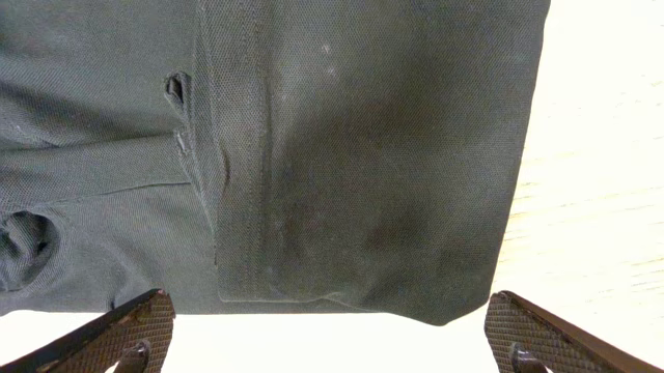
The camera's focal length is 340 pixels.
The z-distance from the camera to the spot at pixel (71, 224) is 192 mm.
Looking through the camera, the spot at pixel (348, 198) is about 168 mm away.
From the look of it, the spot at pixel (117, 37) is 163 mm from the camera.
From the viewpoint of this photo, the spot at pixel (626, 183) is 170 mm away.
The distance from the camera to the spot at pixel (450, 81) is 155 mm.
The distance from the camera to the spot at pixel (170, 104) comes out to 169 mm.
Along the camera's viewing axis, the spot at pixel (368, 31) is 146 mm out.
The distance separating the spot at pixel (117, 37) and the spot at pixel (626, 183) is roughly 265 mm.
